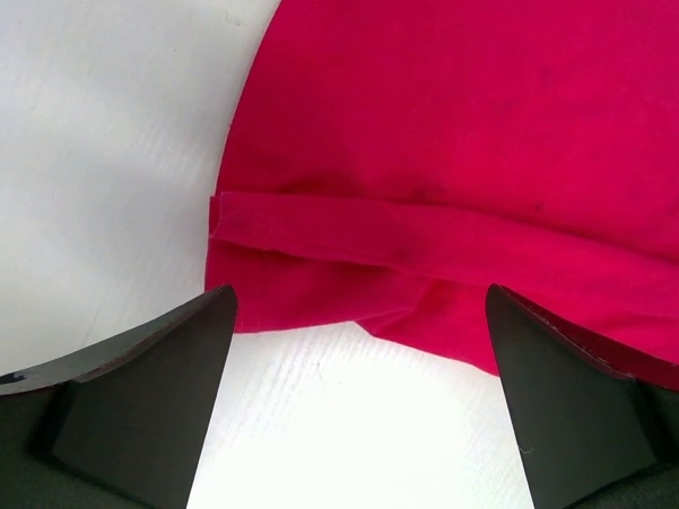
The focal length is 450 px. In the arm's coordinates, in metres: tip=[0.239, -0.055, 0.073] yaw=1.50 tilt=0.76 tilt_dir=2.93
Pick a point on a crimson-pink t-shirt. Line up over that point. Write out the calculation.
Crimson-pink t-shirt: pixel (473, 135)
Where the gripper would land: (346, 268)
Error right in the image: about 0.062 m
Error up in the image: about 0.060 m
Image right, in the arm's axes = (cos(yaw), sin(yaw)) = (cos(1.50), sin(1.50)) = (0.071, 0.997)
Image up, in the arm's axes = (-sin(yaw), cos(yaw)) = (-0.997, 0.071)
Move = error right * image right + error up * image up = 0.062 * (0.071, 0.997) + 0.060 * (-0.997, 0.071) = (-0.055, 0.066) m
Goal = tip + move = (0.239, -0.055) + (-0.055, 0.066) = (0.184, 0.011) m
Distance to move = sqrt((-0.055)^2 + 0.066^2) = 0.086 m
Lined up already (within 0.02 m)? 0.086 >= 0.02, so no
